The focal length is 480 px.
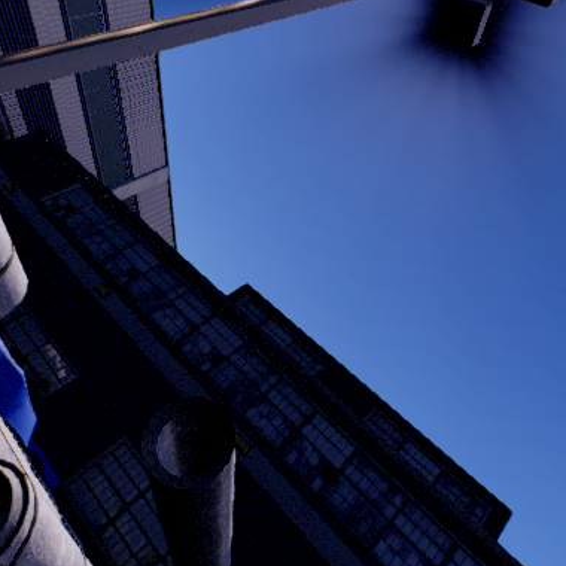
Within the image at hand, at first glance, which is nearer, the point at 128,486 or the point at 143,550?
the point at 143,550

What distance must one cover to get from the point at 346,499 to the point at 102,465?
17.5 feet

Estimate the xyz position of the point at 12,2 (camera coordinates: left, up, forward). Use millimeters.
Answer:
(10524, 10942, 17484)

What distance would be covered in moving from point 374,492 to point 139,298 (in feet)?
26.0

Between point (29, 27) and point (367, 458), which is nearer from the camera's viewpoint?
point (367, 458)

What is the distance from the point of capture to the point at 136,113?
24.6 metres

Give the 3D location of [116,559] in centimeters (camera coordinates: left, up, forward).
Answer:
(320, -523, 972)

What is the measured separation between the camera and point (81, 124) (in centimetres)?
2271

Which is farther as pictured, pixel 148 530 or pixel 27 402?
pixel 148 530

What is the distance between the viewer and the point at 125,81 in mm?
22967

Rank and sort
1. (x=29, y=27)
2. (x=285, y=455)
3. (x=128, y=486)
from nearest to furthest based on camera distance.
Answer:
(x=128, y=486), (x=285, y=455), (x=29, y=27)

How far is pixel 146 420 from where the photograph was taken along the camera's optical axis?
37.2 feet

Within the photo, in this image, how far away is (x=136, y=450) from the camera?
10.9 metres

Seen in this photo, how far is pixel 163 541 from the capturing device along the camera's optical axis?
393 inches

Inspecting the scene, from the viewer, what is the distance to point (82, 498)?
1034 cm

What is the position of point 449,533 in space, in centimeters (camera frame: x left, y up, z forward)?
(-343, -512, 1045)

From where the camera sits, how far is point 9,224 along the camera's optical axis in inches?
593

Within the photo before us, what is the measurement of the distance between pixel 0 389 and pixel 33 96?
17477 mm

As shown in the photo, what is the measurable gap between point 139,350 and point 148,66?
17062mm

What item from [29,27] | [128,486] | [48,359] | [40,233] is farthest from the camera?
[29,27]

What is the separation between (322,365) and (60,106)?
55.1 feet

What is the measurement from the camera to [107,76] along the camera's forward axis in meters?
22.3

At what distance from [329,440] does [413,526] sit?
240 centimetres
